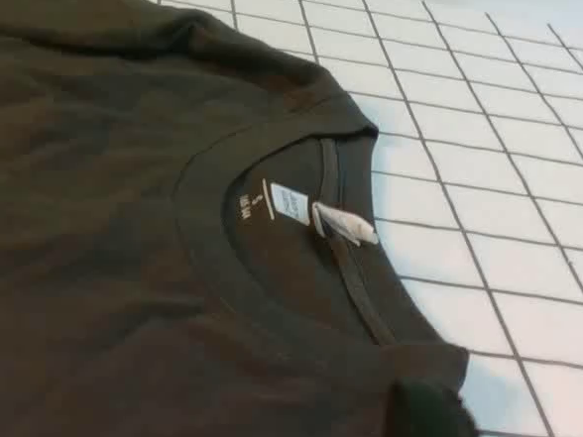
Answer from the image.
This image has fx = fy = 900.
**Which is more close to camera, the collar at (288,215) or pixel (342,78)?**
The collar at (288,215).

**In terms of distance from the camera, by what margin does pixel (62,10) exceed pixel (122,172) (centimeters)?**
About 8.0 cm.

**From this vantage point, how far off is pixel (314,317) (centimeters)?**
About 33.3 cm.

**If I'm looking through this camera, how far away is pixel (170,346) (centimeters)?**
About 29.8 cm.

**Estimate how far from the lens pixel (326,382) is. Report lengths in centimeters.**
About 30.4 cm.

